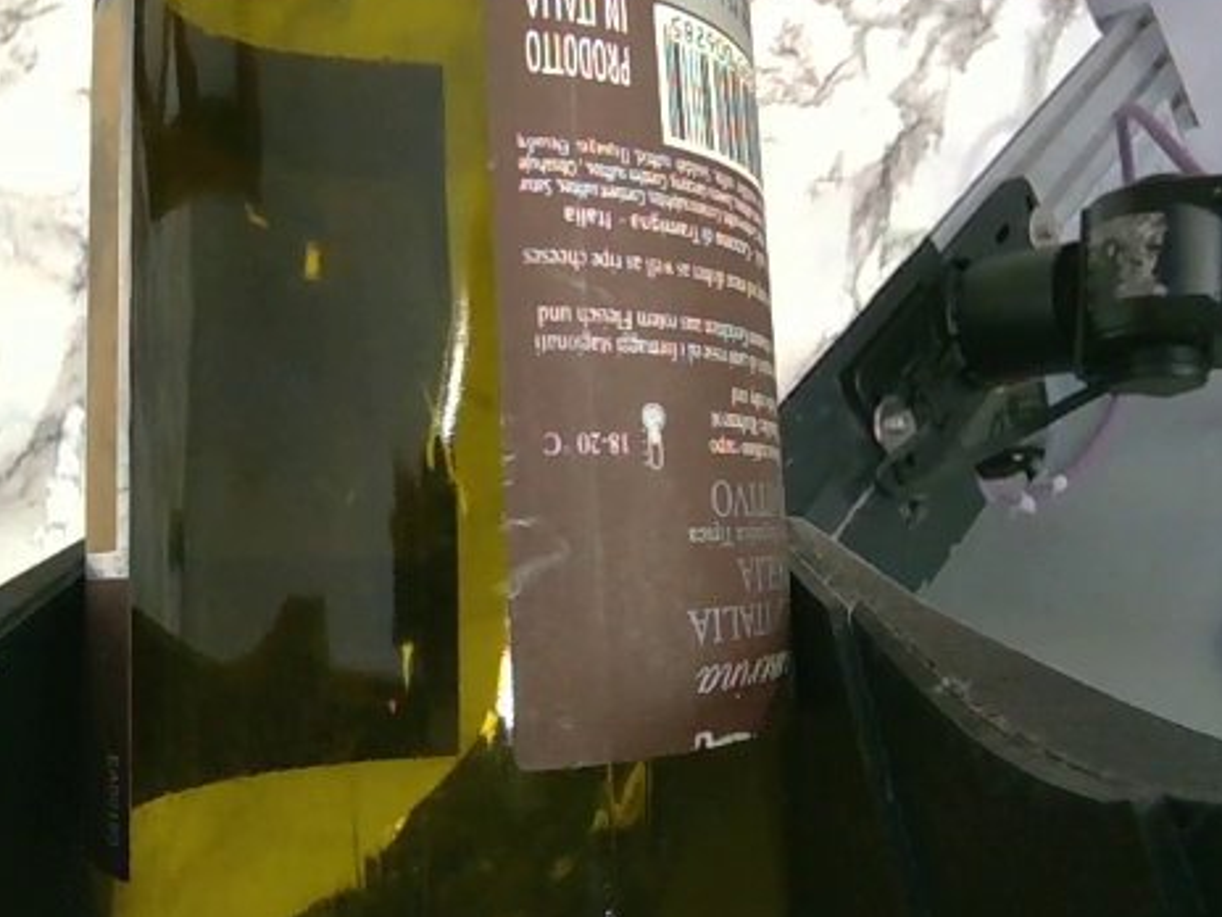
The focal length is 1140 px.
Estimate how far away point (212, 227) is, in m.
0.10
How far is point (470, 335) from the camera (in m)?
0.09
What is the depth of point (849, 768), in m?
0.10
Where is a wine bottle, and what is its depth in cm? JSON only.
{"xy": [438, 810], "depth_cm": 8.8}
